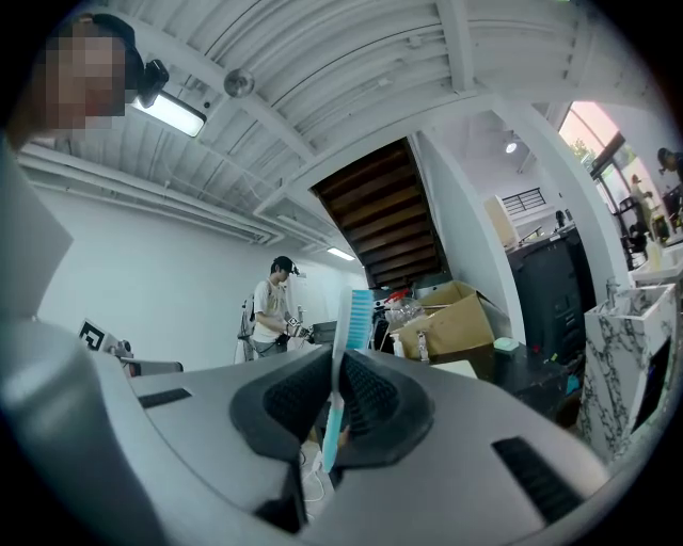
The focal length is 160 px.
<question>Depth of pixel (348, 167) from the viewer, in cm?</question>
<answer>Looks like 180.8cm.</answer>
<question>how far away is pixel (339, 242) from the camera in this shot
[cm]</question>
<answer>Roughly 382.7cm.</answer>
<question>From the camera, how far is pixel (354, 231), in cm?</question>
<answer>That's 246.0cm.</answer>
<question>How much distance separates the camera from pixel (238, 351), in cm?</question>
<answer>I'd estimate 124.3cm.</answer>
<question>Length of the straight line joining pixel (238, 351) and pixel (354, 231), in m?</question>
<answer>Around 2.145m, point to point.</answer>
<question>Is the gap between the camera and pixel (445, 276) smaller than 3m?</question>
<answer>Yes</answer>
